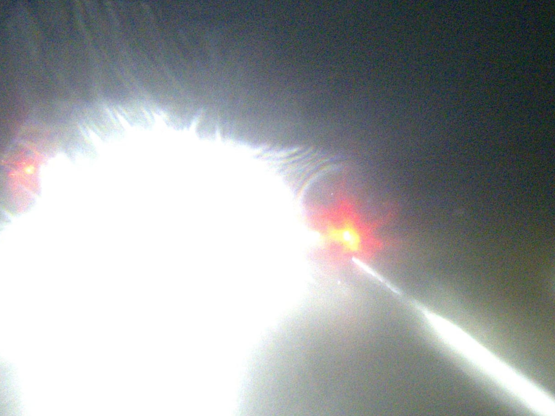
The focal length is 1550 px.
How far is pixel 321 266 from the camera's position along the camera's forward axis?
27259mm

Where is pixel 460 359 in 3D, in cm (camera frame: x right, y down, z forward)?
(186, 153, 1577)

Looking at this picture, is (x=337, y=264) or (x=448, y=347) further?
(x=337, y=264)

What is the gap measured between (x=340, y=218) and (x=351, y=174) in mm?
801

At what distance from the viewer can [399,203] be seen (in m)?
27.3

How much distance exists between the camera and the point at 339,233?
27377mm

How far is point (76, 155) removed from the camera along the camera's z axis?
211ft

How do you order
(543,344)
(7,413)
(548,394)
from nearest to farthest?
1. (7,413)
2. (548,394)
3. (543,344)

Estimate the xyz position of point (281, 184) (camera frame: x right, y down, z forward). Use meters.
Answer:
(0.06, -0.42, 27.37)

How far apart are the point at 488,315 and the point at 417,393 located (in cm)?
551

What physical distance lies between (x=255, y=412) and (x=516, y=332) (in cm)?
469

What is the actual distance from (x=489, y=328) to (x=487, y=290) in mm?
3163

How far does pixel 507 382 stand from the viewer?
42.6ft

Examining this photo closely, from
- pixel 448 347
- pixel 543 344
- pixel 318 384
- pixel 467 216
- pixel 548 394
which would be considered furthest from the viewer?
pixel 467 216

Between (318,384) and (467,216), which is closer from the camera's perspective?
(318,384)

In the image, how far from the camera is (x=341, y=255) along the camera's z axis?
89.6 feet

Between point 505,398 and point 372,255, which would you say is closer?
point 505,398

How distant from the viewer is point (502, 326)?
54.0ft

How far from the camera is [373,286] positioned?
2735 centimetres

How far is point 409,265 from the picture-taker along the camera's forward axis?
2716 centimetres

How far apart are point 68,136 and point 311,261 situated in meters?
38.5

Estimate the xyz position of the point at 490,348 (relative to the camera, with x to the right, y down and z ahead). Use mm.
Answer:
(2205, 1443, 16022)

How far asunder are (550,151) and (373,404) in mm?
28076
